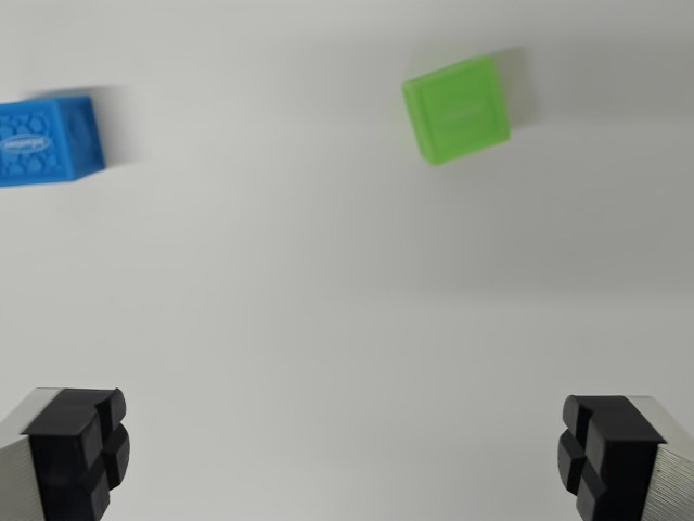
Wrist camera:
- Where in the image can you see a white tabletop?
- (x=325, y=293)
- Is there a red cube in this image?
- No
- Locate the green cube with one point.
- (x=457, y=110)
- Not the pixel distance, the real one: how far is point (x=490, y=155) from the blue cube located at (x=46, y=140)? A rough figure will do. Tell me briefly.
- Around 30 centimeters.
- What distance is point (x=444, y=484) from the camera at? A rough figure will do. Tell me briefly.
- Roughly 50 centimeters from the viewpoint.
